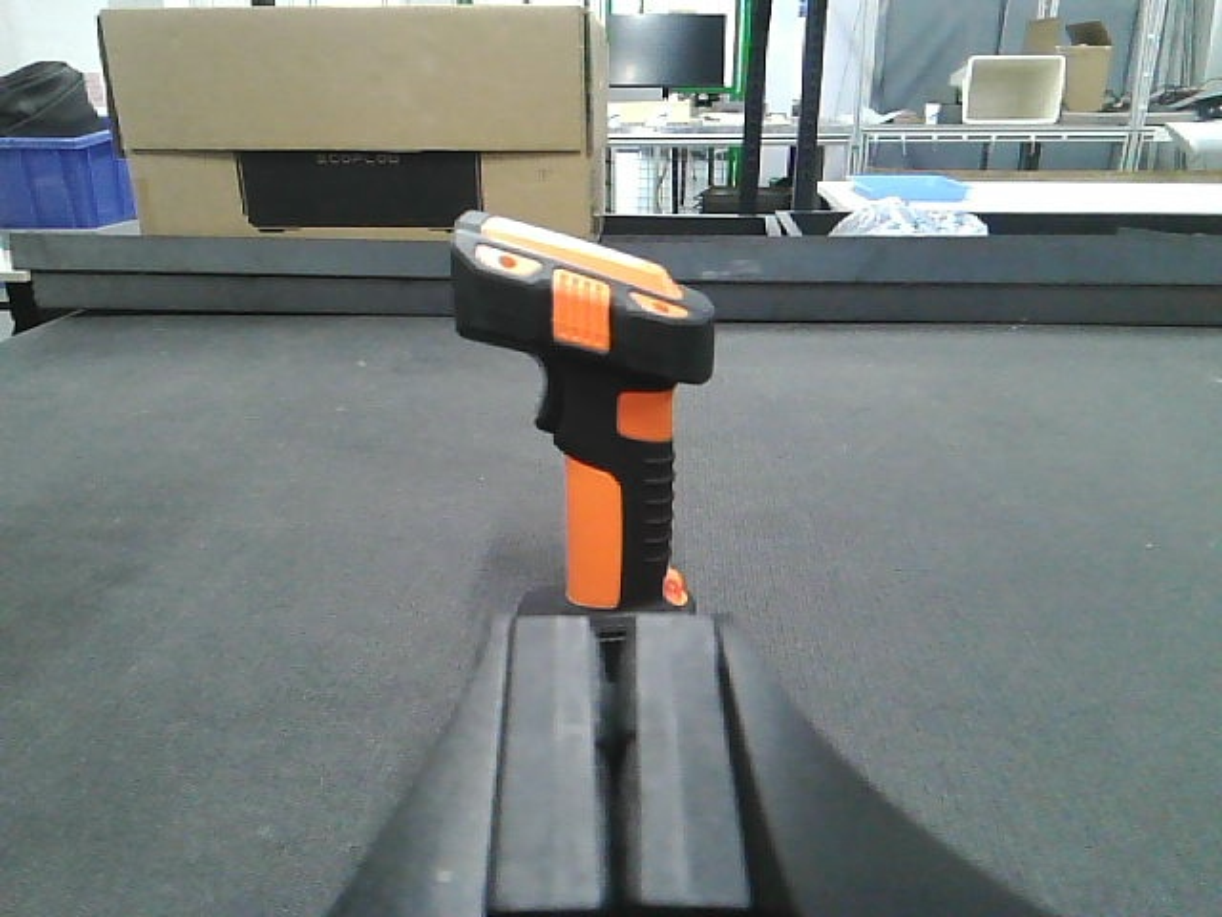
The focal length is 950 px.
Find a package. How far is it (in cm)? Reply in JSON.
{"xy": [371, 123], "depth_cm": 94.7}
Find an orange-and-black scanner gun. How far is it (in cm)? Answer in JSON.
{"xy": [613, 329], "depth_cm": 34.0}
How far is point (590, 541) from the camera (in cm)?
38.9
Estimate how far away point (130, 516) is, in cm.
54.7
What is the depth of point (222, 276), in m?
0.988
